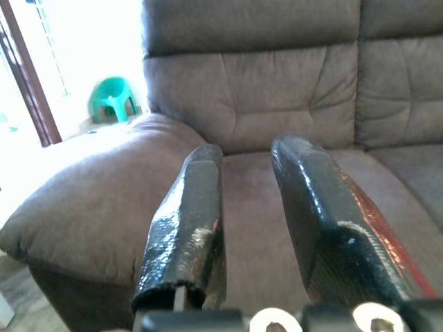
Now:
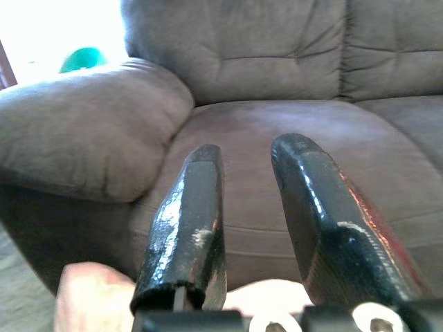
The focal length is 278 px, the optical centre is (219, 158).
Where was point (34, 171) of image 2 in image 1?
[73, 267]
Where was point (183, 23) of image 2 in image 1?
[201, 83]
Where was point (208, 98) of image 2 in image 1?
[226, 150]
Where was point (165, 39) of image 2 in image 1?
[184, 97]
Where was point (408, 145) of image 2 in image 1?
[419, 217]
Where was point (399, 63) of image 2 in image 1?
[413, 112]
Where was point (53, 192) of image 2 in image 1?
[89, 281]
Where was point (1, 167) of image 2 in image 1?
[47, 263]
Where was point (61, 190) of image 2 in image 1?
[96, 281]
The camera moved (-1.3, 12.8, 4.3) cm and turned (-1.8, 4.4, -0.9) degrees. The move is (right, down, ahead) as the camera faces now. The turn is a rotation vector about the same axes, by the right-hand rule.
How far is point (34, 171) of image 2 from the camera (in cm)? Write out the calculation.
Same point in image 1: (73, 267)
Lens distortion: small
Corrected for the turn = (73, 267) rotated by (1.8, -4.4, 0.9) degrees = (45, 259)
Parallax in y = 259 - 171 = 88 px
Pixels from centre = 259 - 158 = 101 px
Depth = (focal length * move down - pixels from centre * move ahead) / parallax = (278 * 12.8 - 101 * 4.3) / 88 = (3558.4 - 434.3) / 88 = 3124.1 / 88 = 35.5 cm
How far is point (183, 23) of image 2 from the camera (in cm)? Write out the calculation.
Same point in image 1: (201, 83)
Lens distortion: small
Corrected for the turn = (201, 83) rotated by (1.8, -4.4, 0.9) degrees = (180, 72)
Parallax in y = 72 - 23 = 49 px
Pixels from centre = 72 - 158 = -86 px
Depth = (focal length * move down - pixels from centre * move ahead) / parallax = (278 * 12.8 - (-86) * 4.3) / 49 = (3558.4 - (-369.8)) / 49 = 3928.2 / 49 = 80.2 cm
